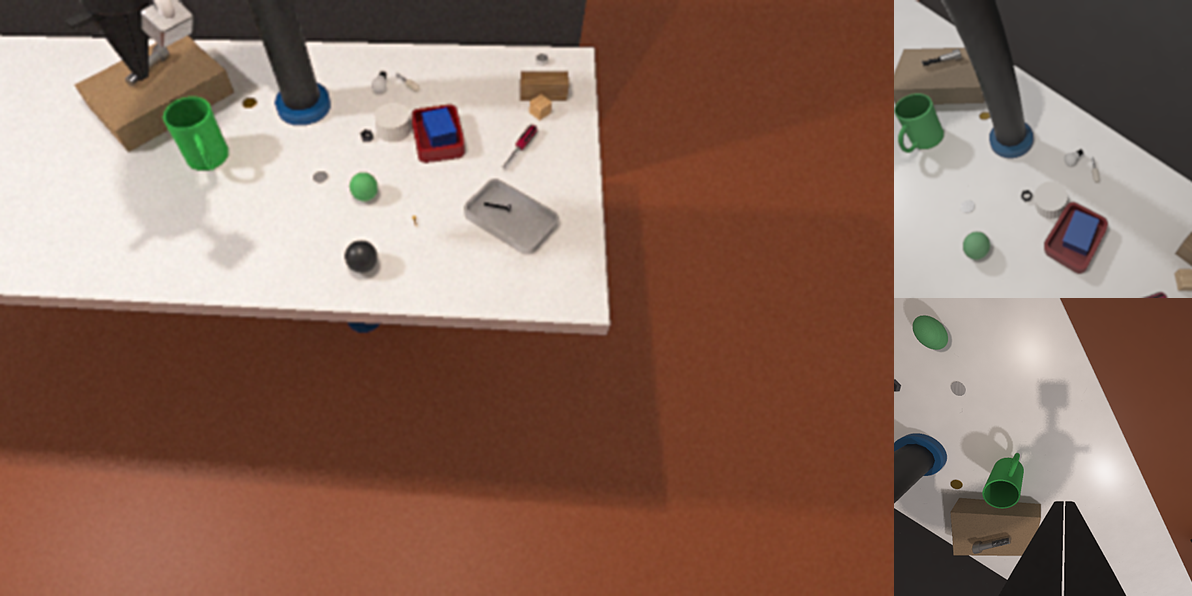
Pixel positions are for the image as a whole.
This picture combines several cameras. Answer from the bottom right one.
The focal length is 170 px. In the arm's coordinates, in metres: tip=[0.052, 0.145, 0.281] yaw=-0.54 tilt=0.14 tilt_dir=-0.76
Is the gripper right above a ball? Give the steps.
Ball: pixel (930, 332)
Spot straight below the gripper: (1046, 409)
Error right in the picture ≈ -0.163 m
Error up in the picture ≈ 0.120 m
Picture right, in the arm's axes = (cos(yaw), sin(yaw)) = (cos(-0.54), sin(-0.54)) = (0.858, -0.514)
Picture up, in the arm's axes = (-sin(yaw), cos(yaw)) = (0.514, 0.858)
Move = error right × picture right + error up × picture up = -0.163 × (0.858, -0.514) + 0.120 × (0.514, 0.858) = (-0.078, 0.187) m
Target = tip + move = (0.052, 0.145) + (-0.078, 0.187) = (-0.026, 0.332) m
Distance to move = √((-0.078)² + 0.187²) = 0.203 m
Lined up (within 0.02 m)? 0.203 ≥ 0.02, so no
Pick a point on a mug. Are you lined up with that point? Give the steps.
Mug: pixel (1004, 490)
Spot straight below the gripper: (1046, 409)
Error right in the picture ≈ -0.103 m
Error up in the picture ≈ -0.171 m
Picture right, in the arm's axes = (cos(yaw), sin(yaw)) = (cos(-0.54), sin(-0.54)) = (0.858, -0.514)
Picture up, in the arm's axes = (-sin(yaw), cos(yaw)) = (0.514, 0.858)
Move = error right × picture right + error up × picture up = -0.103 × (0.858, -0.514) + (-0.171) × (0.514, 0.858) = (-0.176, -0.094) m
Target = tip + move = (0.052, 0.145) + (-0.176, -0.094) = (-0.124, 0.051) m
Distance to move = √((-0.176)² + (-0.094)²) = 0.200 m
Lined up (within 0.02 m)? 0.200 ≥ 0.02, so no
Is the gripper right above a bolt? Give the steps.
Bolt: pixel (990, 544)
Spot straight below the gripper: (1046, 409)
Error right in the picture ≈ -0.149 m
Error up in the picture ≈ -0.304 m
Picture right, in the arm's axes = (cos(yaw), sin(yaw)) = (cos(-0.54), sin(-0.54)) = (0.858, -0.514)
Picture up, in the arm's axes = (-sin(yaw), cos(yaw)) = (0.514, 0.858)
Move = error right × picture right + error up × picture up = -0.149 × (0.858, -0.514) + (-0.304) × (0.514, 0.858) = (-0.284, -0.184) m
Target = tip + move = (0.052, 0.145) + (-0.284, -0.184) = (-0.232, -0.039) m
Distance to move = √((-0.284)² + (-0.184)²) = 0.338 m
Lined up (within 0.02 m)? 0.338 ≥ 0.02, so no
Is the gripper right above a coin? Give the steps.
Coin: pixel (958, 389)
Spot straight below the gripper: (1046, 409)
Error right in the picture ≈ -0.161 m
Error up in the picture ≈ 0.040 m
Picture right, in the arm's axes = (cos(yaw), sin(yaw)) = (cos(-0.54), sin(-0.54)) = (0.858, -0.514)
Picture up, in the arm's axes = (-sin(yaw), cos(yaw)) = (0.514, 0.858)
Move = error right × picture right + error up × picture up = -0.161 × (0.858, -0.514) + 0.040 × (0.514, 0.858) = (-0.118, 0.117) m
Target = tip + move = (0.052, 0.145) + (-0.118, 0.117) = (-0.066, 0.262) m
Distance to move = √((-0.118)² + 0.117²) = 0.166 m
Lined up (within 0.02 m)? 0.166 ≥ 0.02, so no
